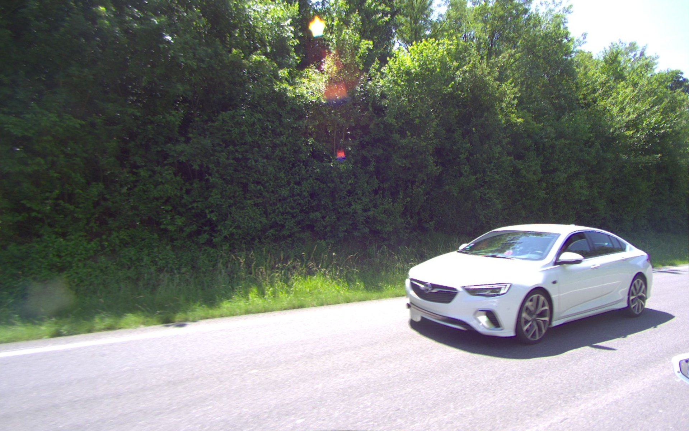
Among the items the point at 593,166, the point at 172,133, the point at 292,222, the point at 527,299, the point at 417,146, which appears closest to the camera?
the point at 527,299

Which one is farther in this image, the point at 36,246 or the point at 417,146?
the point at 417,146

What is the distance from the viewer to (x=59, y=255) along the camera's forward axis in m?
7.76

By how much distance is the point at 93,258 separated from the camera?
8210mm

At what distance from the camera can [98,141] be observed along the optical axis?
8441mm

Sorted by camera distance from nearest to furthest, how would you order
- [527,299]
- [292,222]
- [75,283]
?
[527,299] < [75,283] < [292,222]

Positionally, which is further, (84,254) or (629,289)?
(84,254)

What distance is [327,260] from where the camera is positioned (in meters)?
10.7

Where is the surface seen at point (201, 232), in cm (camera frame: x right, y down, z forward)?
(-392, 37, 955)

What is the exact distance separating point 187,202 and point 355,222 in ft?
17.4

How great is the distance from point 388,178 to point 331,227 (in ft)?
8.92

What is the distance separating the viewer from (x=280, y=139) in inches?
403

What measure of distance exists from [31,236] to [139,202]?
224cm

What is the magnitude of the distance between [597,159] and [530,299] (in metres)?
18.7

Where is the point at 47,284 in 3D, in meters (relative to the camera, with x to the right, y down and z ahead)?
(-6.13, 1.31, 7.22)

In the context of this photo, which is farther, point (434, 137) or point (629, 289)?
point (434, 137)

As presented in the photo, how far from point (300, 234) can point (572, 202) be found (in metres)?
15.3

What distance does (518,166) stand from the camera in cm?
1625

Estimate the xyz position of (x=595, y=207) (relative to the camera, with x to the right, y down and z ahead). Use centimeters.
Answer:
(1402, -56, 1995)

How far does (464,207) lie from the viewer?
1458 cm

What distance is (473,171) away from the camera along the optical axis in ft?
48.4

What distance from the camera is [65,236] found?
8254 millimetres

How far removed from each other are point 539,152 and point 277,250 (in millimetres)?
13555
